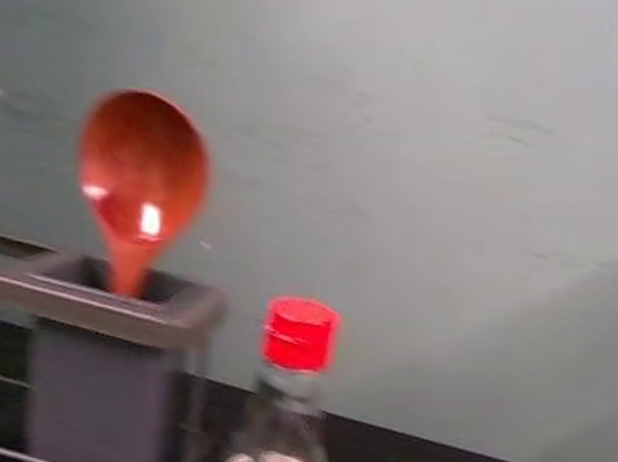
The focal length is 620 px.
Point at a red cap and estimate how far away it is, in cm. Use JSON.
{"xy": [301, 324], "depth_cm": 24.8}
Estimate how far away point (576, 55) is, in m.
0.69
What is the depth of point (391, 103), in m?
0.74
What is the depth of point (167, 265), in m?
0.85
